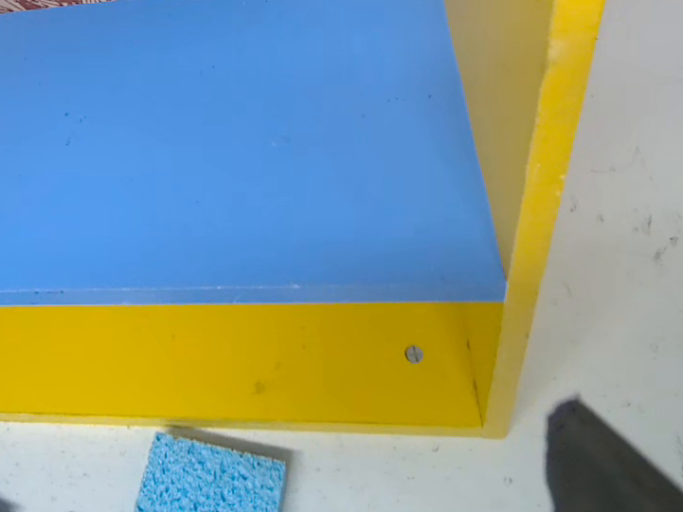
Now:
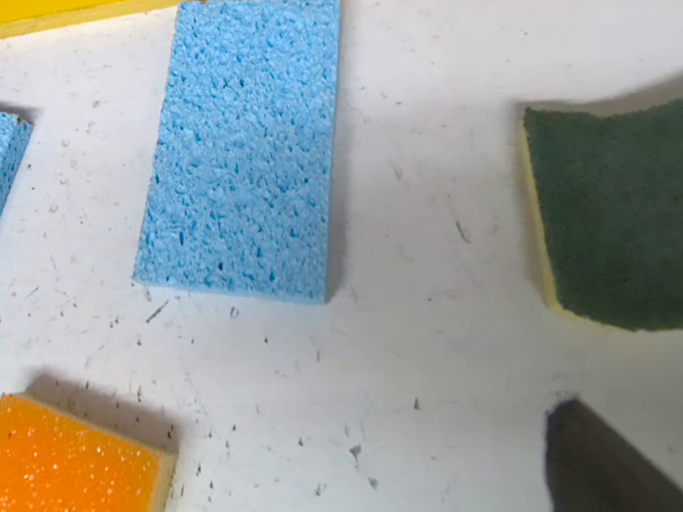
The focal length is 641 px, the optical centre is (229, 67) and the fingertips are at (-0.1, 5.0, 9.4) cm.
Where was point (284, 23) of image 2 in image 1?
[238, 478]
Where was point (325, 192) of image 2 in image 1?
out of view
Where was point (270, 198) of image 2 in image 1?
out of view
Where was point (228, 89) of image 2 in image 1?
out of view
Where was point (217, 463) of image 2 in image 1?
out of view
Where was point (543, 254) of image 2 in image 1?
out of view
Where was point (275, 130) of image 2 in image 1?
out of view
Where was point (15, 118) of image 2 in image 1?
out of view
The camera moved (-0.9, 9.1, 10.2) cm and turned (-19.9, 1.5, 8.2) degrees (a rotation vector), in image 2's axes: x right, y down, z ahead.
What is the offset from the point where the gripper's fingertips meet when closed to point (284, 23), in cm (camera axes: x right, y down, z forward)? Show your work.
In image 1: (238, 478)
Lens distortion: small, but non-square pixels can throw off triangulation
Estimated depth ≈ 27.9 cm
Right of the camera = (x - centre x) · depth / focal length = (284 - 229) · 27.9 / 641 = 2.4 cm
Down from the camera = (y - centre y) · depth / focal length = (23 - 67) · 27.9 / 641 = -1.9 cm
Offset = (right, down, depth) - fingertips = (2.4, -1.9, 27.9) - (-0.1, 5.0, 9.4) = (2.5, -6.9, 18.5) cm
Is that point where the fingertips would close? no
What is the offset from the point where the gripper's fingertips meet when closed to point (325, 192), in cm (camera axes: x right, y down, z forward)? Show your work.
In image 1: out of view, so can't triangulate
Estimated depth ≈ 24.3 cm
Right of the camera ≈ 3.7 cm
Down from the camera ≈ 4.4 cm
Offset = (right, down, depth) - fingertips = (3.7, 4.4, 24.3) - (-0.1, 5.0, 9.4) = (3.8, -0.6, 14.9) cm
Is that point where the fingertips would close? no
